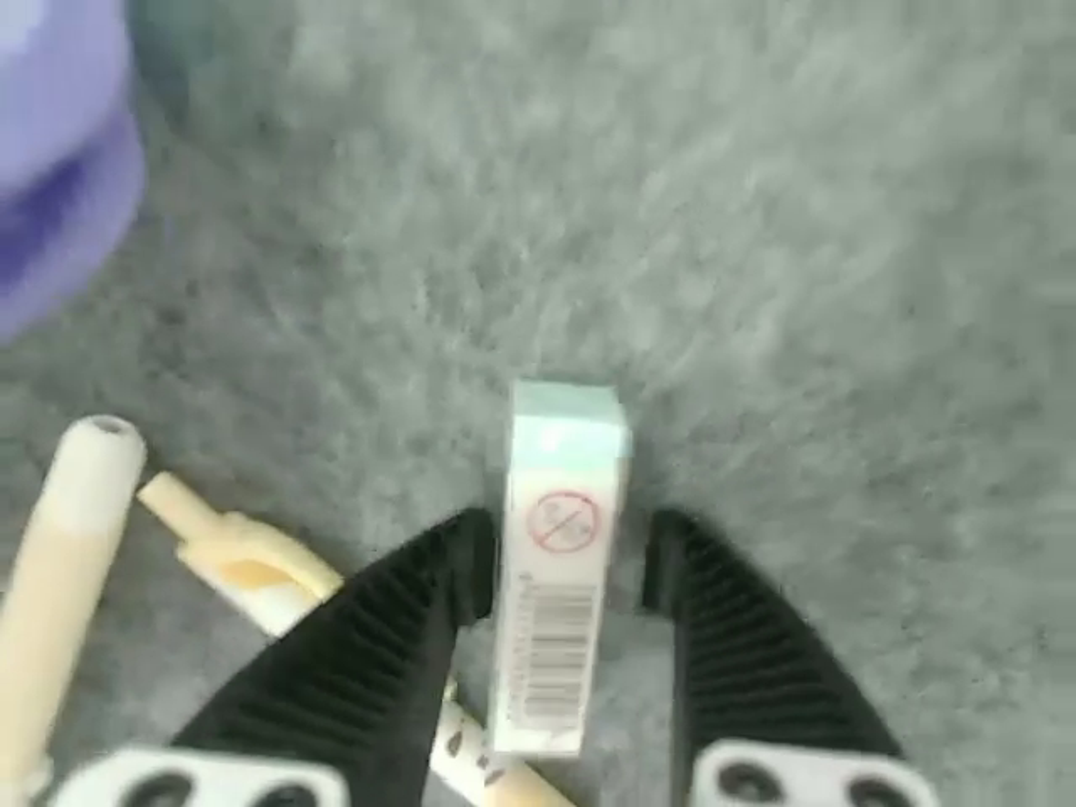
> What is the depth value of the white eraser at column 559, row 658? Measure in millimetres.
about 121 millimetres
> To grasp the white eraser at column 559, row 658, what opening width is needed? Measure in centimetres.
about 1.5 centimetres
